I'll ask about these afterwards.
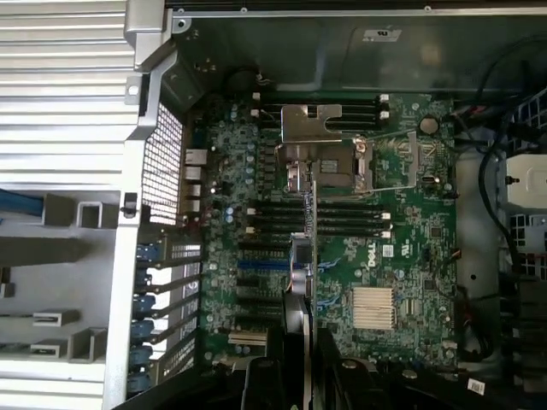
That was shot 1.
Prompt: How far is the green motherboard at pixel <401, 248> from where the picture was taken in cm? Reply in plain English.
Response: The camera depth at the green motherboard at pixel <401, 248> is 37.5 centimeters.

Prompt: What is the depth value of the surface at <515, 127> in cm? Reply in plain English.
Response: The depth of the surface at <515, 127> is 35.9 centimeters.

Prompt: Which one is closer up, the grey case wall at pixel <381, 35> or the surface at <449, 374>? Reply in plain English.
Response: Of the surface at <449, 374> and the grey case wall at pixel <381, 35>, the one nearer the lens is the grey case wall at pixel <381, 35>.

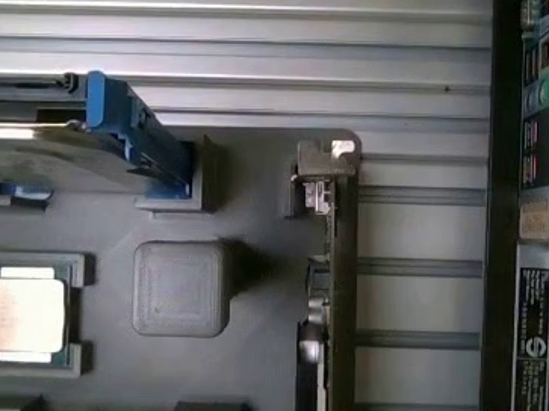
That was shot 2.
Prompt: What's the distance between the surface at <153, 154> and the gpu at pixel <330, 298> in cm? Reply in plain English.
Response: Straight-line distance, the surface at <153, 154> to the gpu at pixel <330, 298>: 9.2 centimeters.

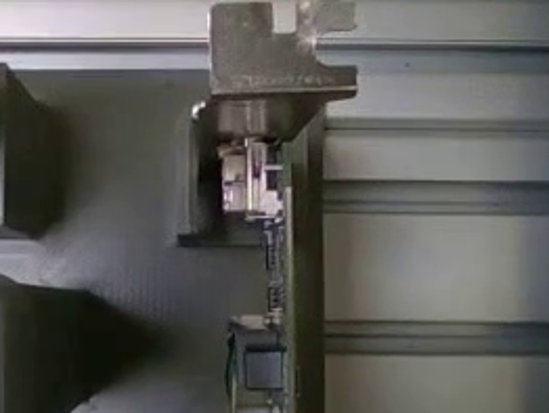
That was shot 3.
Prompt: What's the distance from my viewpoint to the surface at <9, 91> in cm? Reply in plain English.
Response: Along the camera's viewing axis, the surface at <9, 91> is 19.0 centimeters out.

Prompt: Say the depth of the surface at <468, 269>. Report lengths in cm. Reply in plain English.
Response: In camera coordinates, the surface at <468, 269> has a depth of 24.0 centimeters.

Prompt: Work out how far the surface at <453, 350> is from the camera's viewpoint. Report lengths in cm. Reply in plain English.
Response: From the viewpoint of this photo, the surface at <453, 350> is 23.6 centimeters away.

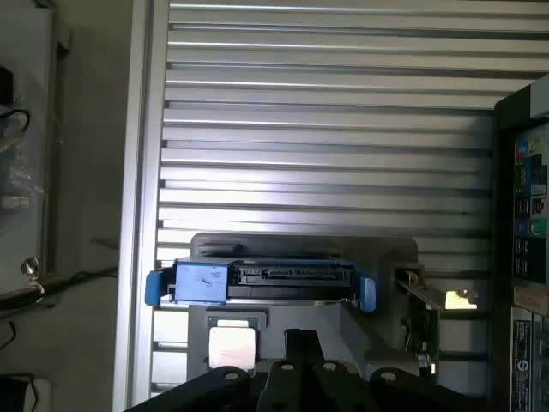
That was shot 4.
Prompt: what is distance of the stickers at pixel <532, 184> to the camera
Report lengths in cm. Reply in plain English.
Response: The distance between the camera and the stickers at pixel <532, 184> comes out to 28.9 centimeters.

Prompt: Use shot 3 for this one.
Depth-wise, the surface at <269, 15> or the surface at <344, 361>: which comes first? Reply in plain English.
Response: In the comparison between the surface at <269, 15> and the surface at <344, 361>, the closer to the camera is the surface at <269, 15>.

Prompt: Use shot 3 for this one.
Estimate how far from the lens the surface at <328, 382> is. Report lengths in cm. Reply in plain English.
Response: The surface at <328, 382> appears at a camera distance of 23.2 centimeters.

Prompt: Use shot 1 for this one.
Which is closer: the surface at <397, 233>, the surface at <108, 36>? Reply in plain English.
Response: When the surface at <397, 233> and the surface at <108, 36> are compared by distance to the camera, the closer is the surface at <397, 233>.

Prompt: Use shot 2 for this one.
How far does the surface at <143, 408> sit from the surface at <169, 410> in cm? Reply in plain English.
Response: The distance from the surface at <169, 410> to the surface at <143, 408> is 1.4 centimeters.

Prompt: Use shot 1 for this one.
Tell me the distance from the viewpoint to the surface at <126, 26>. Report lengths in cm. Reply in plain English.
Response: The camera sees the surface at <126, 26> at a depth of 26.7 centimeters.

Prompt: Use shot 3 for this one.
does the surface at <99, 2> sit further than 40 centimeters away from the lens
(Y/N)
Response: N.

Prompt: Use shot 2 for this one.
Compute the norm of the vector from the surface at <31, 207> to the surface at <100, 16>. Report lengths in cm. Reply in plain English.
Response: The distance separating the surface at <31, 207> and the surface at <100, 16> is roughly 11.6 centimeters.

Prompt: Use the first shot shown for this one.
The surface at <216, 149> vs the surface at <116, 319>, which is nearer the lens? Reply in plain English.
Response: Comparing how far the surface at <216, 149> and the surface at <116, 319> are from the camera, the nearer is the surface at <116, 319>.

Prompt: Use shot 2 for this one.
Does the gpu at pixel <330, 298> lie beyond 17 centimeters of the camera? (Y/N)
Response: Y.

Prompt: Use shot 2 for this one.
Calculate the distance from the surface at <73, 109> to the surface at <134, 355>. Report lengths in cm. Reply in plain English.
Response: The vector from the surface at <73, 109> to the surface at <134, 355> has a length of 18.2 centimeters.

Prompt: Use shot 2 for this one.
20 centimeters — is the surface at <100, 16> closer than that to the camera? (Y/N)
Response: N.

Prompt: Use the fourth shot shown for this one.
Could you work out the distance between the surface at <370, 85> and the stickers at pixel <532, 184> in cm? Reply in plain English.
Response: distance from the surface at <370, 85> to the stickers at pixel <532, 184> is roughly 17.1 centimeters

